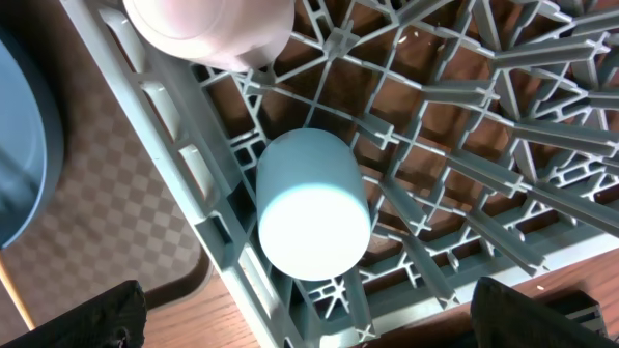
Query: How far is it from the fingertips to the light blue cup? Roughly is fine.
Result: 8 centimetres
